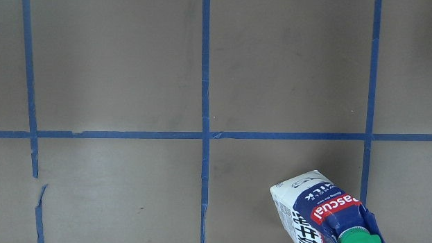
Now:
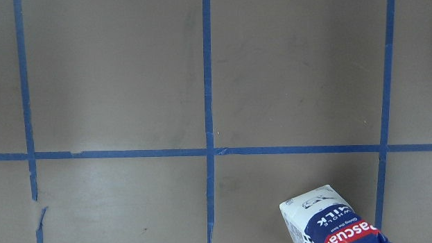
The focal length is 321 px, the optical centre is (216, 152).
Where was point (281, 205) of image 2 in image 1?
[271, 188]
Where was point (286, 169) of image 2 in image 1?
[277, 153]
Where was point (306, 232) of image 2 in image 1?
[294, 208]
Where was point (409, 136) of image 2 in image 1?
[393, 126]
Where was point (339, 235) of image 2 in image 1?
[324, 206]
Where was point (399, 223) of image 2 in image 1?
[381, 208]
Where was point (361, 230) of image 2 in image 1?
[345, 202]
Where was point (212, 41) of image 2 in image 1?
[211, 30]
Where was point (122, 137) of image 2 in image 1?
[122, 119]
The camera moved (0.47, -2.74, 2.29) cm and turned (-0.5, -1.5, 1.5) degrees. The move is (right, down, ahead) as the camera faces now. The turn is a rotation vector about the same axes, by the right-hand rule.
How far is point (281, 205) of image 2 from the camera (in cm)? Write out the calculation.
Same point in image 1: (271, 188)
Lens distortion: small
With the camera's turn undone = (271, 188) rotated by (0.5, 1.5, -1.5) degrees = (281, 184)
Disparity in y = 184 - 205 = -21 px
Pixels from centre = 184 - 152 = 32 px
Depth = (focal length × move down - pixels from centre × move ahead) / disparity = (321 × (-2.74) - 32 × 2.29) / (-21) = (-879.54 - 73.28) / (-21) = -952.82 / (-21) = 45.4 cm
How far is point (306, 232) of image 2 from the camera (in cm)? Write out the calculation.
Same point in image 1: (294, 208)
Lens distortion: small
With the camera's turn undone = (294, 208) rotated by (0.5, 1.5, -1.5) degrees = (304, 203)
Disparity in y = 203 - 232 = -29 px
Pixels from centre = 203 - 152 = 51 px
Depth = (focal length × move down - pixels from centre × move ahead) / disparity = (321 × (-2.74) - 51 × 2.29) / (-29) = (-879.54 - 116.79) / (-29) = -996.33 / (-29) = 34.4 cm
